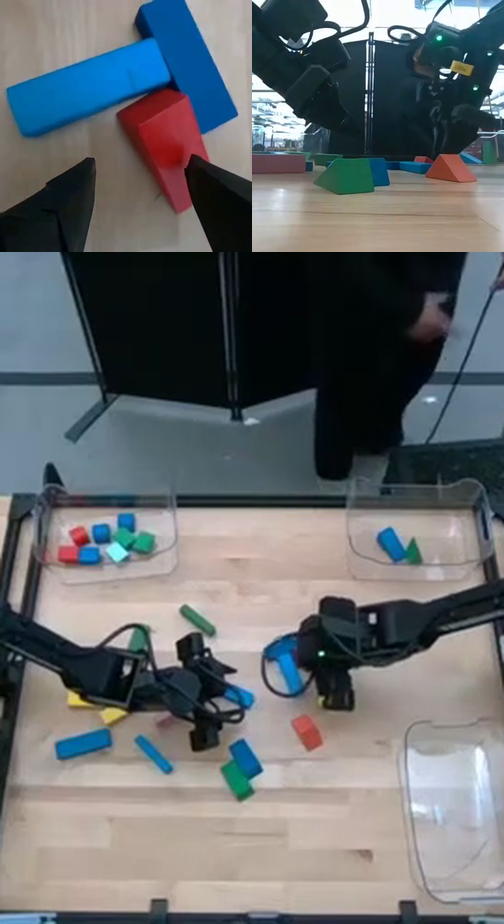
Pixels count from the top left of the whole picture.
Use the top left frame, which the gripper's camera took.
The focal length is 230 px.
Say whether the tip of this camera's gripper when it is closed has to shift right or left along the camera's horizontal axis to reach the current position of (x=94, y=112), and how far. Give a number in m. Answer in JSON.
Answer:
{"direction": "left", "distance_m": 0.022}

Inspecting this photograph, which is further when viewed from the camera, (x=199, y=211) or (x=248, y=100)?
(x=248, y=100)

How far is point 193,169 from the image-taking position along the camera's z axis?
0.095 m

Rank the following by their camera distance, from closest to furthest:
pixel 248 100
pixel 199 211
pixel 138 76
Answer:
pixel 199 211
pixel 138 76
pixel 248 100

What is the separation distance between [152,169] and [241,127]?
0.062m

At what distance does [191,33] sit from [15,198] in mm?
121

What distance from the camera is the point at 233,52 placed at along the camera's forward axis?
13.7 cm

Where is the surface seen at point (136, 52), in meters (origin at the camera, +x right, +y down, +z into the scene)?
(0.005, -0.035, 0.110)

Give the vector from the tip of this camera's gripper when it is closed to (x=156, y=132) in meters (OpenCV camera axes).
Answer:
(0.006, -0.016, -0.008)

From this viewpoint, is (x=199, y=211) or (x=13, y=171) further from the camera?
(x=13, y=171)

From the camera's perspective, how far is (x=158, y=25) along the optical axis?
0.114 m

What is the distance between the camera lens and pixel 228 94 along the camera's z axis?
0.390 feet

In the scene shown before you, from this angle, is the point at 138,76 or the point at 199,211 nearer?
the point at 199,211

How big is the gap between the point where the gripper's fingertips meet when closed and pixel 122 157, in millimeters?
15

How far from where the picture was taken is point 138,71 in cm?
11.0

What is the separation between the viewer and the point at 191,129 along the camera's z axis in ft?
0.355

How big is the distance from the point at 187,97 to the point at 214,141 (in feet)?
0.140

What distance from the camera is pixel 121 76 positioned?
108 mm

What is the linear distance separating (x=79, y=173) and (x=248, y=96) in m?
0.111

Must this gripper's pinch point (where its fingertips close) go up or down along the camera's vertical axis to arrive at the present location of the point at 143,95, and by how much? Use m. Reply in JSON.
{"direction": "up", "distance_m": 0.036}

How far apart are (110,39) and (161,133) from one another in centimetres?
6.0

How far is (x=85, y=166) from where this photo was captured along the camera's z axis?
93 mm

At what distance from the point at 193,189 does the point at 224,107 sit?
49 millimetres

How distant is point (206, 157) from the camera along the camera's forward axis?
117mm

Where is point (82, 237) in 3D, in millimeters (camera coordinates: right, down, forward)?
(-16, 41, 83)

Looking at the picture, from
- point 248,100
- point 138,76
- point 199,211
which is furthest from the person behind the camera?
point 248,100

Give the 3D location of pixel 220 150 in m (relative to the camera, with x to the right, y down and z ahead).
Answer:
(0.054, 0.014, 0.132)
